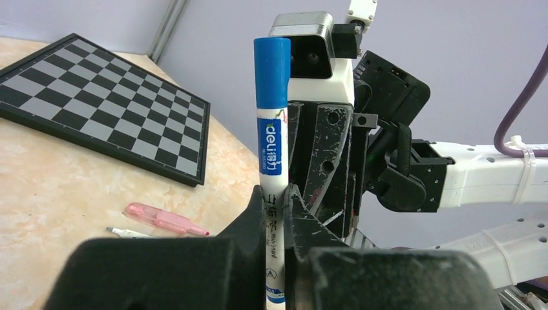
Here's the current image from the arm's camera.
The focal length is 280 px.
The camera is 31.9cm above the table.
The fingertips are 24.4cm off the table.
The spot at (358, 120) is 28.8cm above the table.
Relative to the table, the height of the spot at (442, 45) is 43.9cm.
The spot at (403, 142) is 28.8cm above the table.
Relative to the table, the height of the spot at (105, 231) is 0.0cm.
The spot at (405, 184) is 26.0cm above the table.
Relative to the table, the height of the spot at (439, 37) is 44.8cm.
